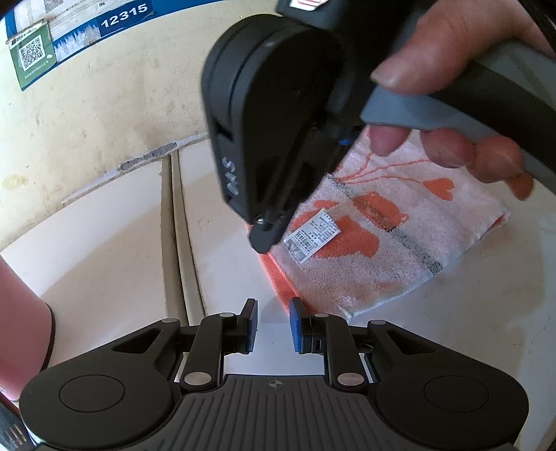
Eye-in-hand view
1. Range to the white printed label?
8.9 in
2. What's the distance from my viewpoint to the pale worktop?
5.9 in
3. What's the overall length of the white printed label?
2.0 in
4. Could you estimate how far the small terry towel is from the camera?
7.9 in
